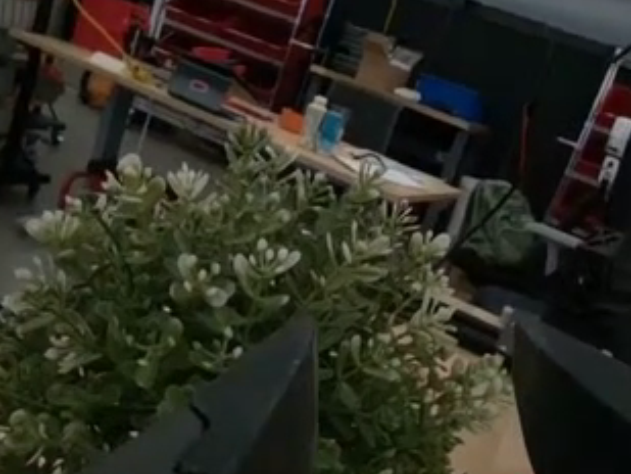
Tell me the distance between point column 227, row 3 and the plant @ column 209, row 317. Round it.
around 5.4m
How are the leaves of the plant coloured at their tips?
Many of the leaf tips are pale, almost white, against the darker green below.
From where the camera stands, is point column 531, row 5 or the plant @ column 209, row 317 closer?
the plant @ column 209, row 317
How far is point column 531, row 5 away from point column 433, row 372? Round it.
around 5.0m
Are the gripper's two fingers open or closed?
Open, with a gap between them
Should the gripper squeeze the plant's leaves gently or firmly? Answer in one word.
Gently
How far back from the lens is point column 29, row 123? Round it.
around 3.7m
